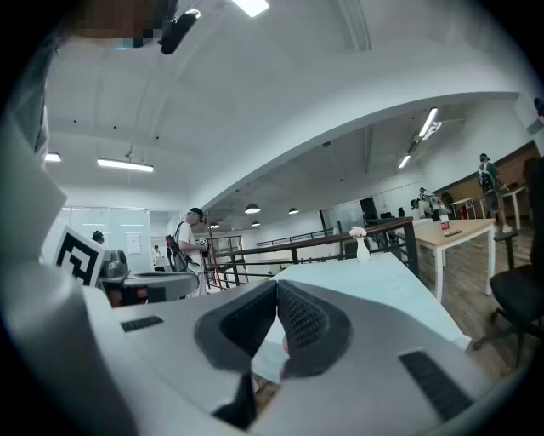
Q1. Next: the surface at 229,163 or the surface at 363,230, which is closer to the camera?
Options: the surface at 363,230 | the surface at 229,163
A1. the surface at 363,230

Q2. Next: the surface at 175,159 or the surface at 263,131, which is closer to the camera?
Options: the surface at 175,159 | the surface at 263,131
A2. the surface at 263,131

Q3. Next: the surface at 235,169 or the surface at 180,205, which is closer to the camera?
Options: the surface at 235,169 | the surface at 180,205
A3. the surface at 235,169

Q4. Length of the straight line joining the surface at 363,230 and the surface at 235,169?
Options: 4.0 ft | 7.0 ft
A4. 7.0 ft

